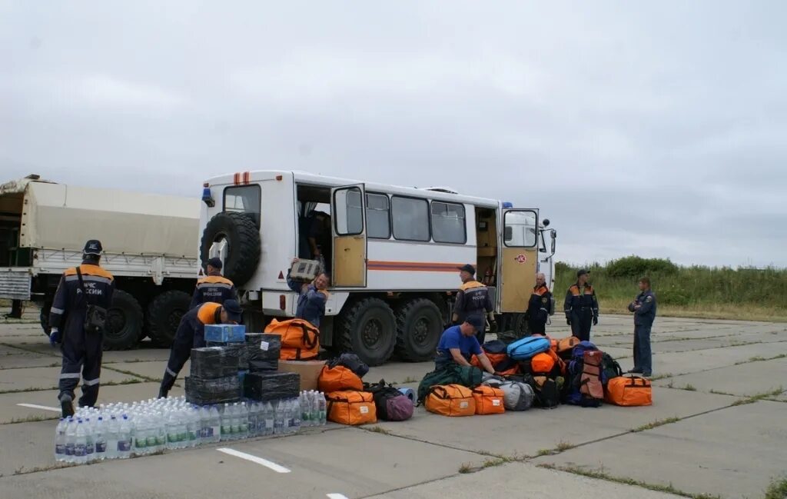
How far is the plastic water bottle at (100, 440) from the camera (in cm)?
608.2
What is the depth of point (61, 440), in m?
5.980
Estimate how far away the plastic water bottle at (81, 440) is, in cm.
596.9
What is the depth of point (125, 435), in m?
6.195
